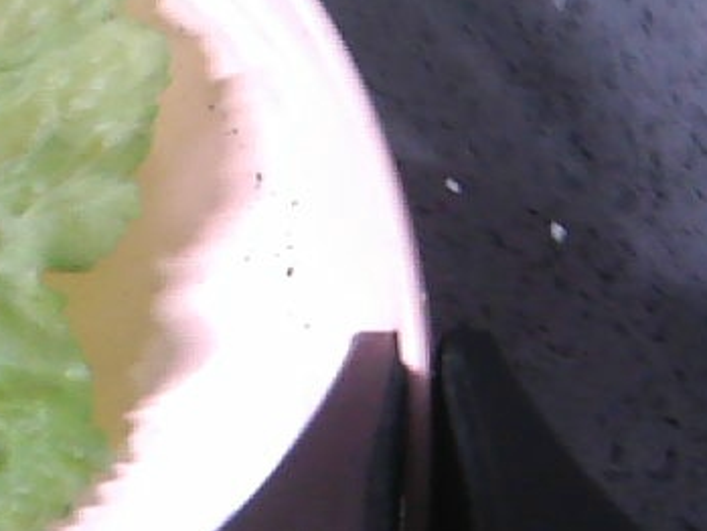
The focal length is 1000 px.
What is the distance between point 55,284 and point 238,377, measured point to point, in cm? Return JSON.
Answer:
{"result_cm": 3}
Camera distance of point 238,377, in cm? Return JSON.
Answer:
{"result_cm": 15}
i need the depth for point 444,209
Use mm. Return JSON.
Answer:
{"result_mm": 211}
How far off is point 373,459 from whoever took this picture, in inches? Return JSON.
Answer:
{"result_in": 4}
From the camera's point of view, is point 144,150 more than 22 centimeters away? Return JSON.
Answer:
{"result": false}
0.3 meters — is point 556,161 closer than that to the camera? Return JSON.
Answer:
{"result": true}
